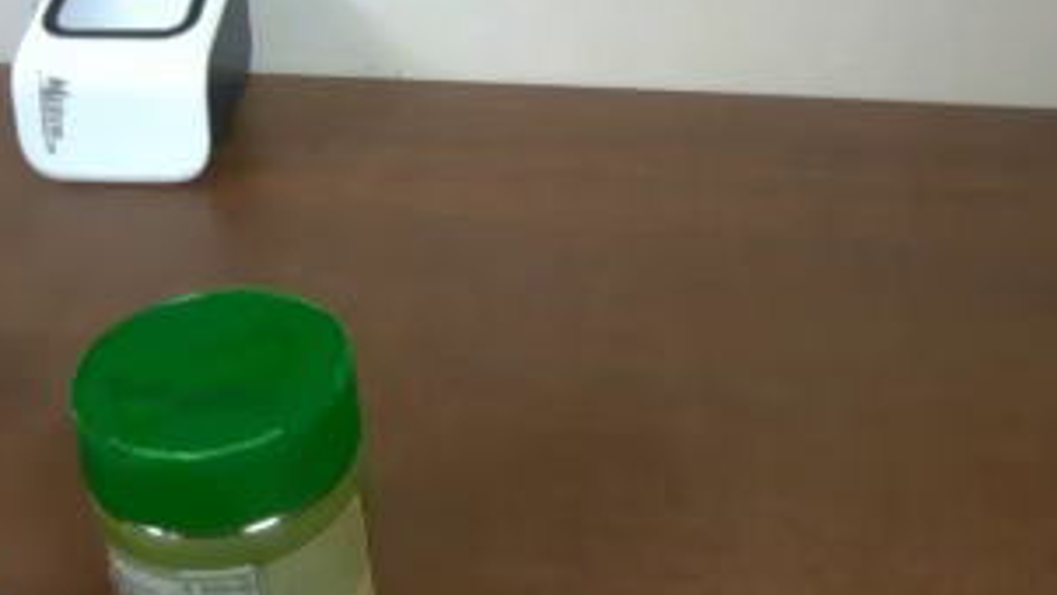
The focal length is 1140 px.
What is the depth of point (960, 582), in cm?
32.1
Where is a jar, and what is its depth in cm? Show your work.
Position in the image: (218, 411)
Endpoints: (102, 514), (362, 477)
Span in the image = √((362 − 102)² + (514 − 477)²) = 263 px
Physical span ≈ 6.0 cm
Depth = focal length × physical span ÷ span in the image = 1140 × 6.0 ÷ 263 = 26.0 cm
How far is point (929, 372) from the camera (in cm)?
40.7
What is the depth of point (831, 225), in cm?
49.8
